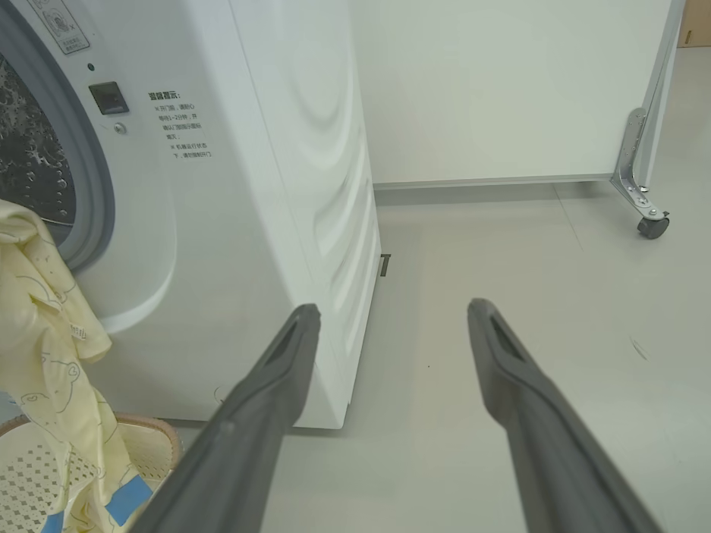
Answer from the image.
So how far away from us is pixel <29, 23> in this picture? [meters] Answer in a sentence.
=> Seen from the camera, pixel <29, 23> lies at a depth of 0.249 meters.
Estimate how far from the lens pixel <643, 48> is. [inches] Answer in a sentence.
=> In camera coordinates, pixel <643, 48> has a depth of 26.5 inches.
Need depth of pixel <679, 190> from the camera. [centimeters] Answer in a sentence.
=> Pixel <679, 190> is at a depth of 85.9 centimeters.
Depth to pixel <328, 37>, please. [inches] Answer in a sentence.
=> The z-distance from the camera to pixel <328, 37> is 17.0 inches.
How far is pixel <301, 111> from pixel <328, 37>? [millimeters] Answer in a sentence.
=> The distance from pixel <301, 111> to pixel <328, 37> is 137 millimeters.
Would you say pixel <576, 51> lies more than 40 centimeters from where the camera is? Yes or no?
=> yes
